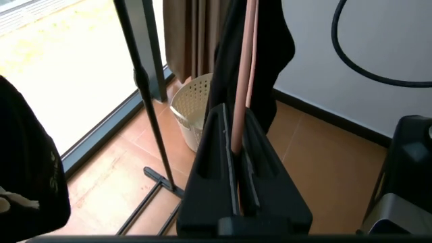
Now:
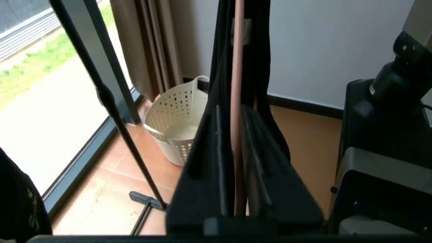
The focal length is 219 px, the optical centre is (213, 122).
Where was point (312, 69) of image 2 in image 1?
[356, 83]
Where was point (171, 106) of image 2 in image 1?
[200, 92]
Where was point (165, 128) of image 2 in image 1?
[189, 112]
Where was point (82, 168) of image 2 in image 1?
[105, 134]
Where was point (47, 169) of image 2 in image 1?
[74, 128]
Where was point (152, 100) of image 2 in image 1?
[182, 82]
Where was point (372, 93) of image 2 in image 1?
[431, 137]
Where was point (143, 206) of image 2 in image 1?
[154, 183]
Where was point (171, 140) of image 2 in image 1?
[194, 127]
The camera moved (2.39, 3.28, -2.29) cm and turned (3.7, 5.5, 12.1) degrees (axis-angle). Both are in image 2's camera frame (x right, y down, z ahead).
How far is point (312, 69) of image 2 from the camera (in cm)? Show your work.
Match in image 1: (356, 83)
Lens distortion: small
With the camera's turn undone = (356, 83) rotated by (-3.7, -5.5, -12.1) degrees = (317, 74)
Disparity in x = 317 − 312 = 5 px, too small to triangulate
Depth by eye ≈ 132.6 cm
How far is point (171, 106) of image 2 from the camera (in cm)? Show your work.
Match in image 1: (200, 92)
Lens distortion: small
With the camera's turn undone = (200, 92) rotated by (-3.7, -5.5, -12.1) degrees = (174, 112)
Disparity in y = 112 − 106 = 6 px, too small to triangulate
Depth by eye ≈ 131.1 cm
